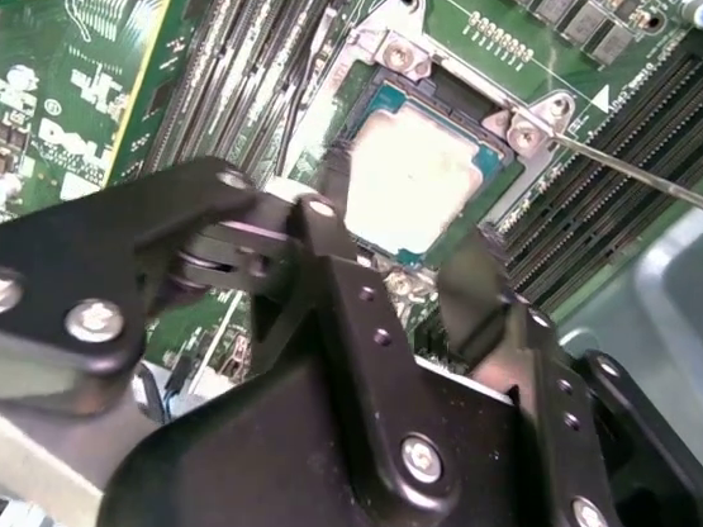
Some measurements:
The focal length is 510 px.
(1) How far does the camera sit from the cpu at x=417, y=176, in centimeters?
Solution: 16.0 centimeters.
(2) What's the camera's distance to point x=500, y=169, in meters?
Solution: Close to 0.162 meters.
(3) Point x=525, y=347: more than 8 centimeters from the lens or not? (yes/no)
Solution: yes
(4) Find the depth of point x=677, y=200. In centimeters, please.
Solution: Around 16.4 centimeters.
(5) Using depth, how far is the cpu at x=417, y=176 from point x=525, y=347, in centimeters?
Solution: Approximately 7.3 centimeters.
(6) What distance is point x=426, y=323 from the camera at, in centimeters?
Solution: Looks like 20.6 centimeters.
